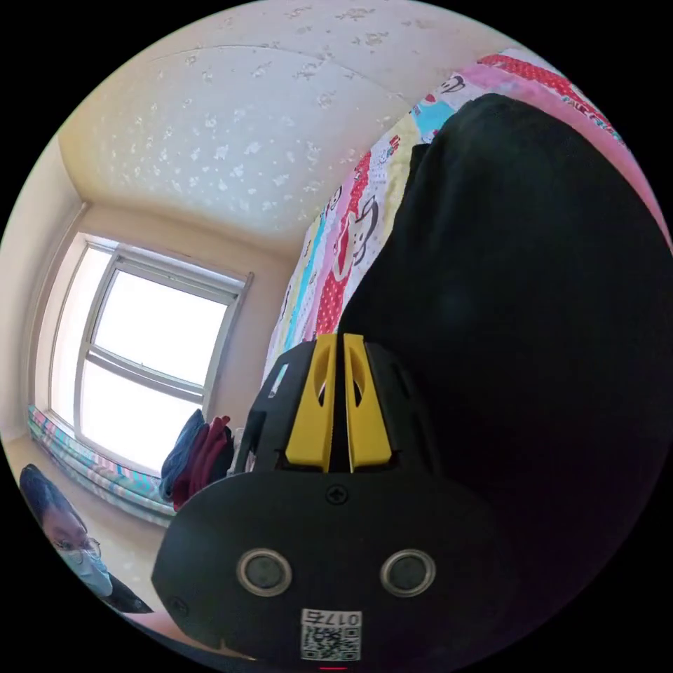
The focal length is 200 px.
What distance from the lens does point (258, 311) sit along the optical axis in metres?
1.151

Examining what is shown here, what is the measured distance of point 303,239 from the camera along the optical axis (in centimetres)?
101.2

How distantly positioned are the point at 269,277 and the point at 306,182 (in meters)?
0.666

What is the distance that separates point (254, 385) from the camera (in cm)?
114.2

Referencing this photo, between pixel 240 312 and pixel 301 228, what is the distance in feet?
1.995

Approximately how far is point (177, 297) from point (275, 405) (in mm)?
1521

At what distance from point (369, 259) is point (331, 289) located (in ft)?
0.394

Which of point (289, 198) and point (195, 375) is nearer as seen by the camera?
point (289, 198)

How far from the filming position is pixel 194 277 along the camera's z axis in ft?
3.577

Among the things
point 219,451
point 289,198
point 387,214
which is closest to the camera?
point 387,214

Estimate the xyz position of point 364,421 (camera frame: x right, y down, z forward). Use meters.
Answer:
(0.010, 0.030, 0.070)

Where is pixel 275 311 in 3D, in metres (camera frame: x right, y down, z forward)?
(-0.389, -0.194, 1.192)

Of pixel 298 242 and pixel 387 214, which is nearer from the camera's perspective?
pixel 387 214

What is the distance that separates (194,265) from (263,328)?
61.8 centimetres

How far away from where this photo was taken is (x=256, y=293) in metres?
1.148

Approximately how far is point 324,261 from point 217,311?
3.555ft

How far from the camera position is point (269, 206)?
0.797 meters

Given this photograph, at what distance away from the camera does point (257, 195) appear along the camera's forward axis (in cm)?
72.9

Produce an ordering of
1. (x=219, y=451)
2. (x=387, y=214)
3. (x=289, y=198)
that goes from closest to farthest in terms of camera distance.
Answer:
(x=387, y=214)
(x=219, y=451)
(x=289, y=198)

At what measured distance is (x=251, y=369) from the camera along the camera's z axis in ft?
3.718

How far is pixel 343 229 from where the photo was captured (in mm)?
408

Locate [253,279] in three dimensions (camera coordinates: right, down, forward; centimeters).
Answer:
(-52.8, -39.8, 114.2)

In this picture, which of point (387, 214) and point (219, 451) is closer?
point (387, 214)
